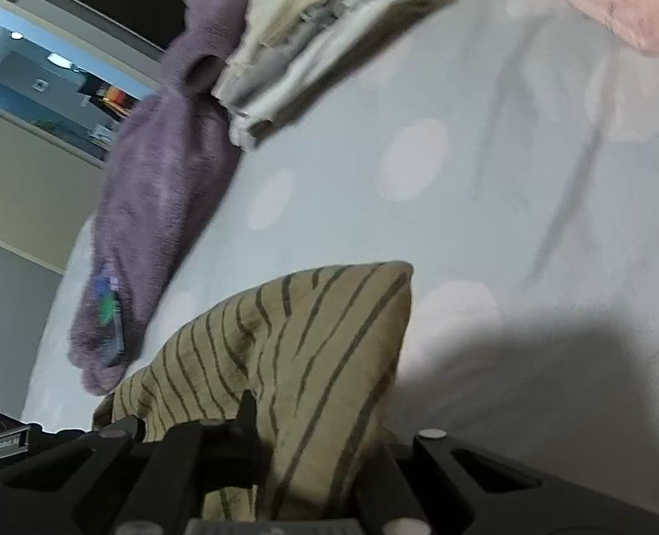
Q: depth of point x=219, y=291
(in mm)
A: 459 mm.
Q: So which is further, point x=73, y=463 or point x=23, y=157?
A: Point x=23, y=157.
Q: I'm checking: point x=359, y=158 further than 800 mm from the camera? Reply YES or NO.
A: NO.
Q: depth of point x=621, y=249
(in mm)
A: 187 mm.
